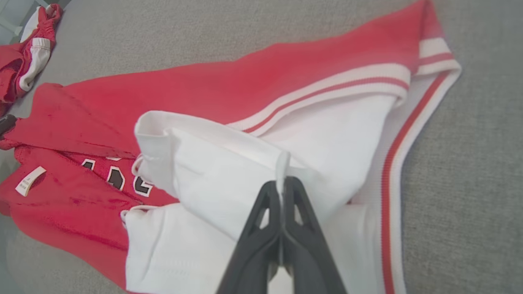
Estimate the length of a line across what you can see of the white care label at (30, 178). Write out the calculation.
True span ≈ 3.1 cm
Opposite edges: (19, 193), (40, 166)
Span in the image = √((40 − 19)² + (193 − 166)²) = 34 px
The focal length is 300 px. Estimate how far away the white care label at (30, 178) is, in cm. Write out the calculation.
Depth = focal length × true span ÷ span in the image = 300 × 3.1 ÷ 34 = 27.4 cm
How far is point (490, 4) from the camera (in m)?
0.145
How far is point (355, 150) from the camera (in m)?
0.124
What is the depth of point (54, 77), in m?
0.404
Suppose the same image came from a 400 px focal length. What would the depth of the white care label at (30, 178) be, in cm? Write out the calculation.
Depth = focal length × true span ÷ span in the image = 400 × 3.1 ÷ 34 = 36.5 cm
